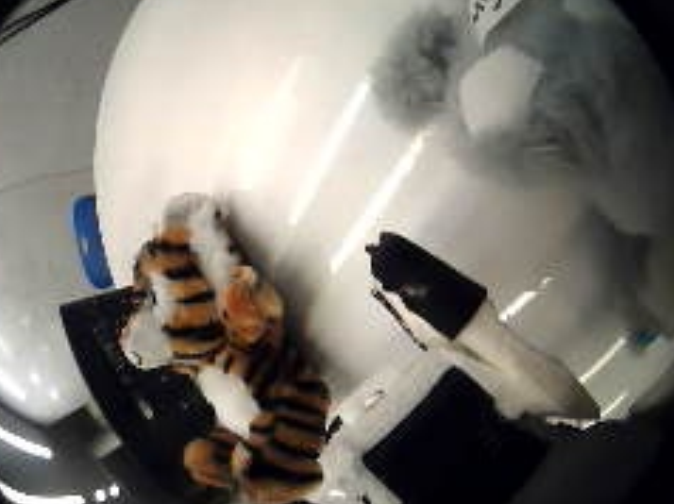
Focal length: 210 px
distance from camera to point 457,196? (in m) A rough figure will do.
0.07m.

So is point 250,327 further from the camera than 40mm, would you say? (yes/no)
Yes.

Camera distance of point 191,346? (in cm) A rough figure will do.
8cm.

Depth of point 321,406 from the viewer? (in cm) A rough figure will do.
9cm.

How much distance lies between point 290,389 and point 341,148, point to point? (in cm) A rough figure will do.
11cm.

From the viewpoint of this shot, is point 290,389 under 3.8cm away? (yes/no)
No.

